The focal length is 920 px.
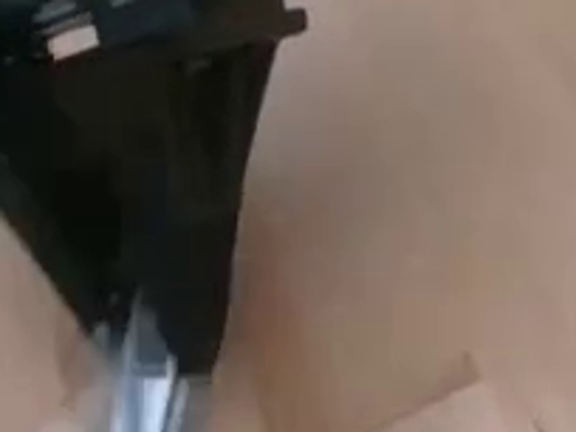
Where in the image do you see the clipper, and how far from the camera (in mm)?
(151,399), 208 mm

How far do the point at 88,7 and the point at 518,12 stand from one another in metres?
0.108

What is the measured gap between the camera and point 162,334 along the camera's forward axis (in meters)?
0.208

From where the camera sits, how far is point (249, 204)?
0.762 feet

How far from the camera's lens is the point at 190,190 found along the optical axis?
7.32 inches

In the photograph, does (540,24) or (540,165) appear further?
(540,24)

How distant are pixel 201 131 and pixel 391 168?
55 mm

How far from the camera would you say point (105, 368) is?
0.220 metres

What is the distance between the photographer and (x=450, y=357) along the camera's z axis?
0.187 meters

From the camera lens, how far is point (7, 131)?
7.53 inches

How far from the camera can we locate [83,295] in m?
0.209

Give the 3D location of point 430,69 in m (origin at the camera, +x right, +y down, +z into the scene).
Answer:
(0.035, -0.035, 0.233)

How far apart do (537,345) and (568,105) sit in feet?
0.194

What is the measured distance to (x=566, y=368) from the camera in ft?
0.580

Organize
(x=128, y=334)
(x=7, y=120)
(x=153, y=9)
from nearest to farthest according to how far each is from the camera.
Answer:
(x=153, y=9) → (x=7, y=120) → (x=128, y=334)

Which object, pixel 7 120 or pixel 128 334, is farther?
pixel 128 334

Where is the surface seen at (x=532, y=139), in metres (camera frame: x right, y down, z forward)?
(0.054, -0.016, 0.209)

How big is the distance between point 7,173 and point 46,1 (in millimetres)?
37
